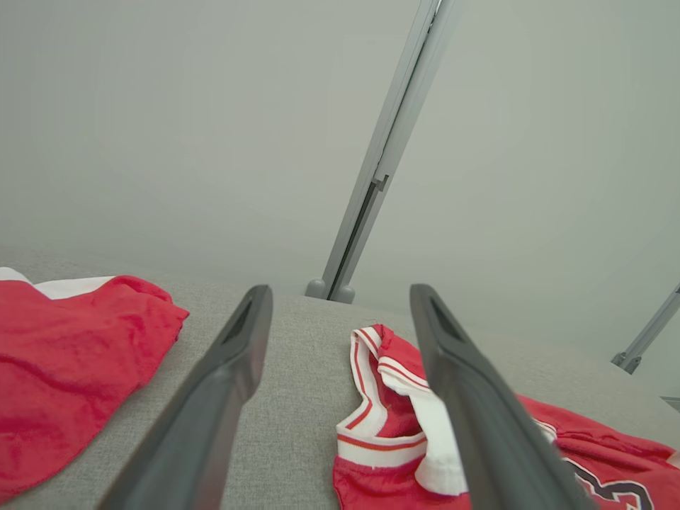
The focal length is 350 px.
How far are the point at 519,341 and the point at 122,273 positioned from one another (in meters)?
0.579

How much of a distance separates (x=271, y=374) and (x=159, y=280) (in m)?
0.176

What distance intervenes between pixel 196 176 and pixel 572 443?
2.147 feet

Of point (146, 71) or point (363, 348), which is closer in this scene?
point (363, 348)

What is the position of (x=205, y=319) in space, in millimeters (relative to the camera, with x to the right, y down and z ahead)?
(-125, 60, 323)

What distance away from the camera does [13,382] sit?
177mm

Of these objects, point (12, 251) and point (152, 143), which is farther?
point (152, 143)

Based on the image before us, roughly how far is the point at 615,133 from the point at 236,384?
0.971 metres

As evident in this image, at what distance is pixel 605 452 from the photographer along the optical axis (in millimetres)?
283

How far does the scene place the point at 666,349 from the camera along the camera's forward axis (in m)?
1.075

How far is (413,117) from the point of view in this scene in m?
0.666

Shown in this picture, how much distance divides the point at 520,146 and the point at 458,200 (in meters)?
0.166

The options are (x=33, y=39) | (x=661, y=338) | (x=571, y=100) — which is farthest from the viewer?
(x=661, y=338)

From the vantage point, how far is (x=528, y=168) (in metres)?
0.747

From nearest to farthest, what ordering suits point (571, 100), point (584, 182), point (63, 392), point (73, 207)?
point (63, 392)
point (73, 207)
point (571, 100)
point (584, 182)

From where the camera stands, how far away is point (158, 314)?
0.802 ft

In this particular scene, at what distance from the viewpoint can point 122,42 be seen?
535 mm

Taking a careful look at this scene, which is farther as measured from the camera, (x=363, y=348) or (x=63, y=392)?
(x=363, y=348)

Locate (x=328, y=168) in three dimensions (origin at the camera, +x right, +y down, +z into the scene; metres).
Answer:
(-0.021, -0.163, 0.673)

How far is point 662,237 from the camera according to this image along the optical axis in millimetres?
889

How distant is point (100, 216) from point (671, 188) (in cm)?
128.6

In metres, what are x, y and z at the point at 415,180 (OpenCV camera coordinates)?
(0.155, -0.151, 0.716)

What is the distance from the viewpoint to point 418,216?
2.457ft
